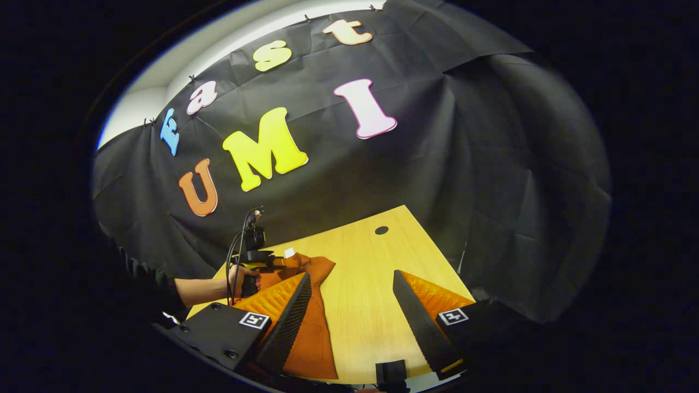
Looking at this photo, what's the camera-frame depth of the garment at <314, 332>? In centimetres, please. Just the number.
30.4
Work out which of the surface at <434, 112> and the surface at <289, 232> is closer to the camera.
surface at <434, 112>
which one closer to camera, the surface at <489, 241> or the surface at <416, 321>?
surface at <416, 321>
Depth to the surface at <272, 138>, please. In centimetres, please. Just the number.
65.8
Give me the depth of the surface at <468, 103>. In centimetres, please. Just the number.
53.4
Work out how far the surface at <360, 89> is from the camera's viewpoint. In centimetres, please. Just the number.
60.1
